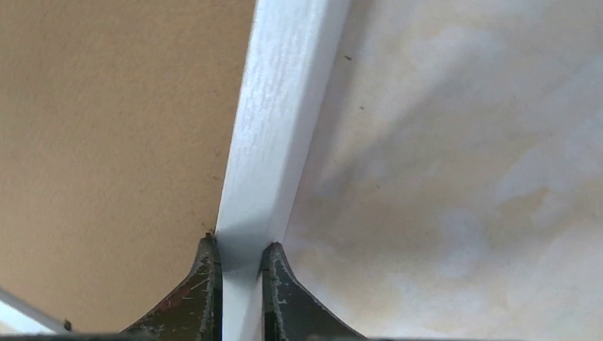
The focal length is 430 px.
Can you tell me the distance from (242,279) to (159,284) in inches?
3.37

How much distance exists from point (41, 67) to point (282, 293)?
0.143 meters

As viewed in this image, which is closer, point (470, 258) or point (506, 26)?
point (506, 26)

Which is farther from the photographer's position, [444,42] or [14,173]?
[14,173]

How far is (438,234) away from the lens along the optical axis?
14.2cm

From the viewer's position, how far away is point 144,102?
0.156 meters

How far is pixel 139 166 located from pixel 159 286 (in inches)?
2.30

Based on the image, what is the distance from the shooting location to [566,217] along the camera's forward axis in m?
0.128

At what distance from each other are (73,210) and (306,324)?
155 millimetres

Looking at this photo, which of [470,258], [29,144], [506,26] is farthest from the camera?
[29,144]

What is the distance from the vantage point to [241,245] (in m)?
0.145

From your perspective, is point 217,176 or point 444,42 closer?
point 444,42

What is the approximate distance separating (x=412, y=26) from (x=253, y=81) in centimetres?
4.7

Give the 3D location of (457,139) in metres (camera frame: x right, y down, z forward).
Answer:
(0.045, -0.009, 0.130)

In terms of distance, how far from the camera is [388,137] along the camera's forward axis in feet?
0.446

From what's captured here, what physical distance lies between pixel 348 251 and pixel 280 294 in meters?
0.063

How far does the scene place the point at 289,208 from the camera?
15.3 cm

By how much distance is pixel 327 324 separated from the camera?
0.079m

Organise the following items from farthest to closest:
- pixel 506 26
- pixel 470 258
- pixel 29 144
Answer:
pixel 29 144
pixel 470 258
pixel 506 26

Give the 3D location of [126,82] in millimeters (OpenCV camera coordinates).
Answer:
(-66, -33, 156)

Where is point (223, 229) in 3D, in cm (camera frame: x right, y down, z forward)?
(-2.7, 2.0, 14.5)

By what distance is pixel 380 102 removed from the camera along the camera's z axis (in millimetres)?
133

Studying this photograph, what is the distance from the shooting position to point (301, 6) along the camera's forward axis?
11.7cm
